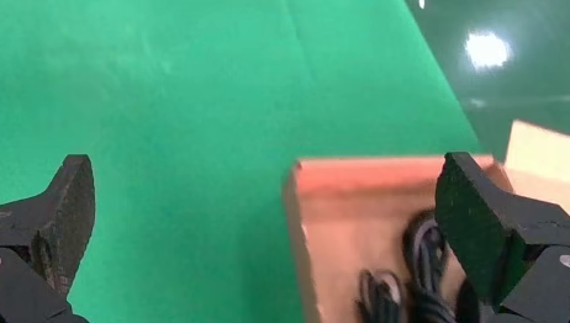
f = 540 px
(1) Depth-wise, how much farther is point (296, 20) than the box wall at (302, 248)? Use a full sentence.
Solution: Relative to the box wall at (302, 248), point (296, 20) is further back by 18 centimeters.
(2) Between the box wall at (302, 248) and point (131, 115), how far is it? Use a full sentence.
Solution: The Euclidean distance from point (131, 115) to the box wall at (302, 248) measures 19 centimeters.
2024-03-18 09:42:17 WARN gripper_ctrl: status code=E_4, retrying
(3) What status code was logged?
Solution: The code is E_4.
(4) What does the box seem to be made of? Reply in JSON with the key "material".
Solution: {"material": "cardboard"}
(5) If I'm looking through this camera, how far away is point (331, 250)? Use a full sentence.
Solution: Measured from the camera, point (331, 250) is 43 centimeters away.
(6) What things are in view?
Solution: An open box holding bundled black cords, a green surface, and two dark gripper jaws are in view.
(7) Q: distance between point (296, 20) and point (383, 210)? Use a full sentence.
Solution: The distance of point (296, 20) from point (383, 210) is about 24 centimeters.
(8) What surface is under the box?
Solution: The box seems to be on a plain green surface.
